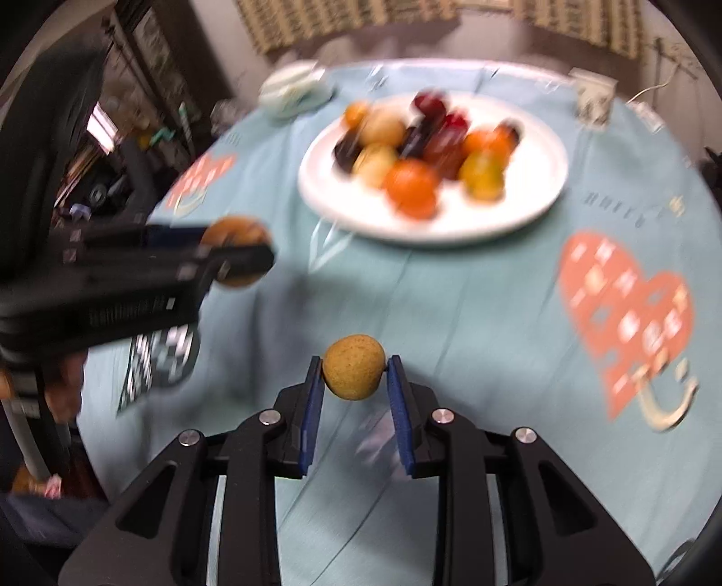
* **point (x=507, y=139) compared to point (x=547, y=392), nearer:** point (x=547, y=392)
* **point (x=269, y=327) compared to point (x=234, y=164), nearer:** point (x=269, y=327)
* **point (x=221, y=92) compared to point (x=429, y=151), nearer:** point (x=429, y=151)
* **camera range to point (x=359, y=357):** 10.8 centimeters
* **measured distance point (x=429, y=151) to point (x=221, y=92):** 162.6 centimeters
* **point (x=269, y=327) to point (x=547, y=392) straight line:** 19.9 centimeters
